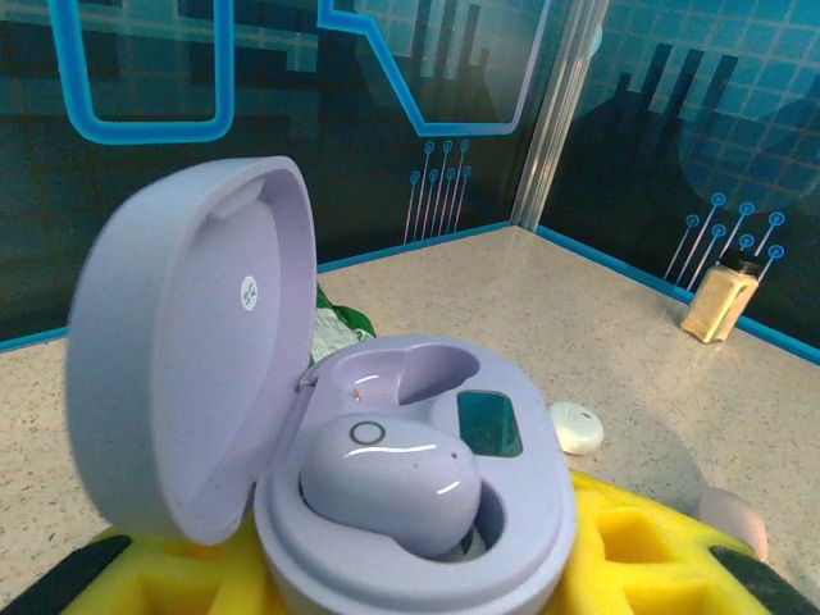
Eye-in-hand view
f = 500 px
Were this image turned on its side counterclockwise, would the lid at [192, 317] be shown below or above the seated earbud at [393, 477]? below
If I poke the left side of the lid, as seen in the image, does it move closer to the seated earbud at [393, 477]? yes
